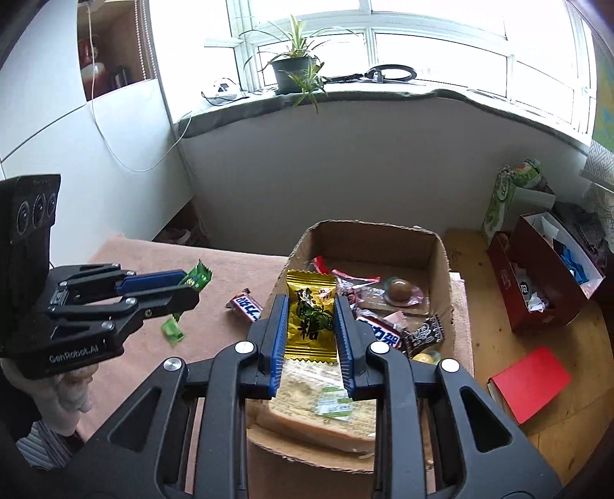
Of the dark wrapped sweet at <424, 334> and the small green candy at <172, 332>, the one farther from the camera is the small green candy.
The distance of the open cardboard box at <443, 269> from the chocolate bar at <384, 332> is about 95 millimetres.
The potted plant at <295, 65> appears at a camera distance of 545 millimetres.
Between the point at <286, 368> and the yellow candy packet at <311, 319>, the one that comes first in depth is the yellow candy packet at <311, 319>.
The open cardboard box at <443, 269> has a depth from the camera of 226 millimetres.
